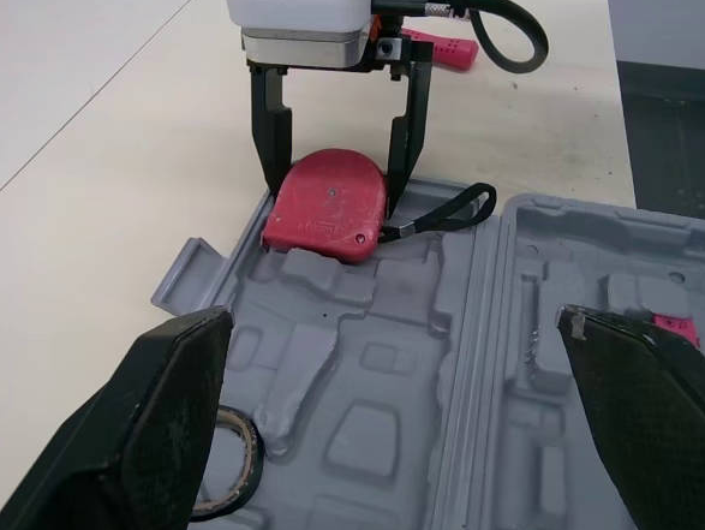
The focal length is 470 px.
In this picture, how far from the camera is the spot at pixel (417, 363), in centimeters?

About 21.3 cm from the camera.

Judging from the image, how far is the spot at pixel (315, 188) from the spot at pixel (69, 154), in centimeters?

I'd say 20.1 cm.

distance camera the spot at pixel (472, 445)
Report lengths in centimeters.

Its depth is about 17.3 cm.

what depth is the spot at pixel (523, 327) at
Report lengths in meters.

It's about 0.212 m away.

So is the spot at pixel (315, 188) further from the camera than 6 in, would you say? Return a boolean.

True

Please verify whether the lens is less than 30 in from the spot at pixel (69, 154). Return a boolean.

True

